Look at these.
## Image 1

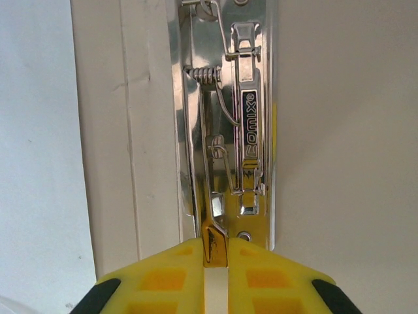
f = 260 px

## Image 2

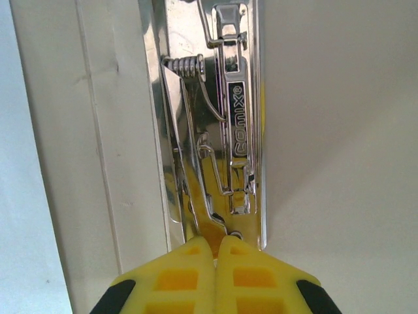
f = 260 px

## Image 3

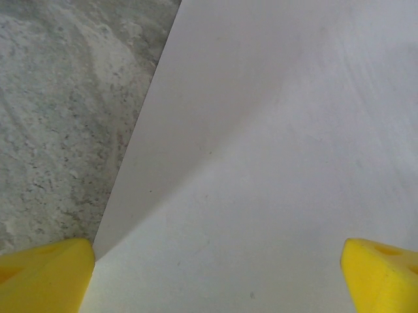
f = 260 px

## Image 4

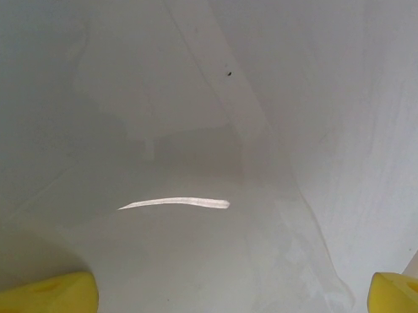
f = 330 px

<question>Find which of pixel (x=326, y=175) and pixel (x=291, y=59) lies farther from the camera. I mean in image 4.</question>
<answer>pixel (x=326, y=175)</answer>
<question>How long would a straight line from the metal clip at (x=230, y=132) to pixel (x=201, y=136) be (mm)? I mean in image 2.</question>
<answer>10</answer>
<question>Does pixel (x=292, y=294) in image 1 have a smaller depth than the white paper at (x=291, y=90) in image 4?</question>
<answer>yes</answer>
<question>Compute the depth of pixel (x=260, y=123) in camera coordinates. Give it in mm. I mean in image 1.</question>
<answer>90</answer>
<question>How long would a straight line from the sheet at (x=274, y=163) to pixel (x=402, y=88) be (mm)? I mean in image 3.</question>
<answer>100</answer>
